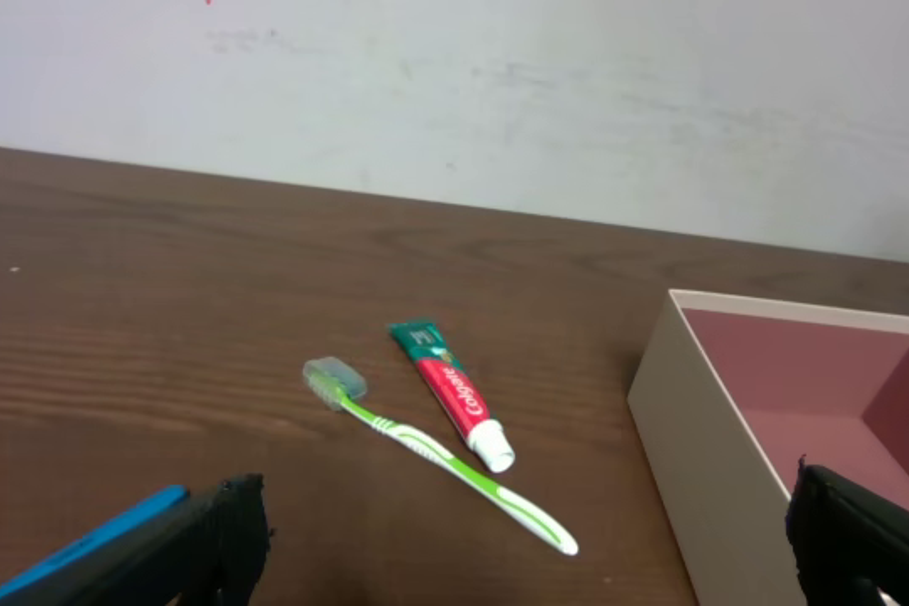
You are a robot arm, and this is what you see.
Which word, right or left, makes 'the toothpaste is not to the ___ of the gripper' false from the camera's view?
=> Left.
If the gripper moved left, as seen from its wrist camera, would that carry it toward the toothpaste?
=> Yes.
